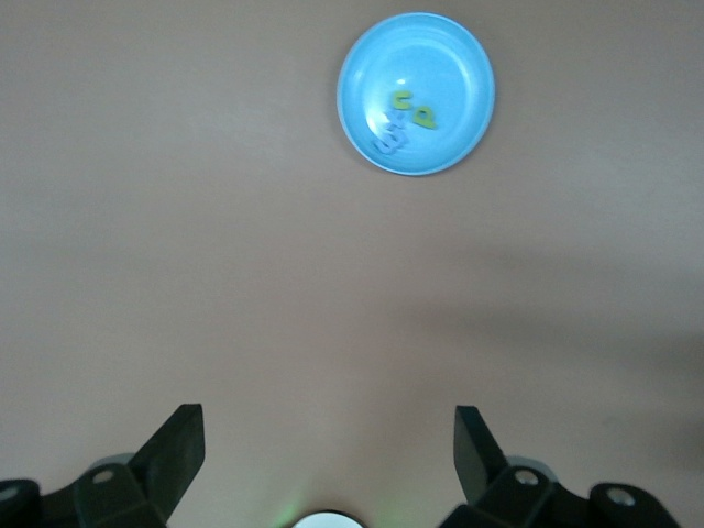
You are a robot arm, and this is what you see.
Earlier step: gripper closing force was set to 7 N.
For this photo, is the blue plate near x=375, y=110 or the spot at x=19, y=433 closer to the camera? the blue plate near x=375, y=110
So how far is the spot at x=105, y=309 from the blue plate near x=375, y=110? about 51.7 cm
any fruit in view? No, no fruit visible
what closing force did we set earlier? 7 N
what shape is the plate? Round
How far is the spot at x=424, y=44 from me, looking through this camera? about 55.0 cm
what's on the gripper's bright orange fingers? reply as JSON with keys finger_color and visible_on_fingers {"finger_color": "black, not orange", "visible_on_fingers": "round metallic screws or pins"}
